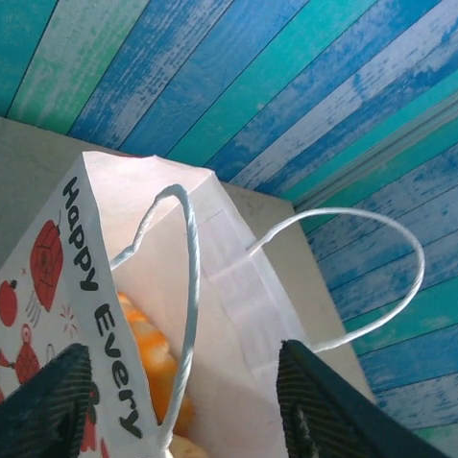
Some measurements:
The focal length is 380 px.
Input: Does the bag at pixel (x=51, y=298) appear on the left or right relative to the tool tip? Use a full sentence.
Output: To bring the tool in line with the bag at pixel (x=51, y=298), nudge it left.
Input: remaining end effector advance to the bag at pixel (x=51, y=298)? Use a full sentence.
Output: Counting only the direction the gripper points, the bag at pixel (x=51, y=298) is ahead of the jaw tips by 11.9 cm.
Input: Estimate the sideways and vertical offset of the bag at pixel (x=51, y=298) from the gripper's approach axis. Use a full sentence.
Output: To line the gripper up with the bag at pixel (x=51, y=298) in its own frame, it should move 8.3 cm to the left and 7.1 cm down.
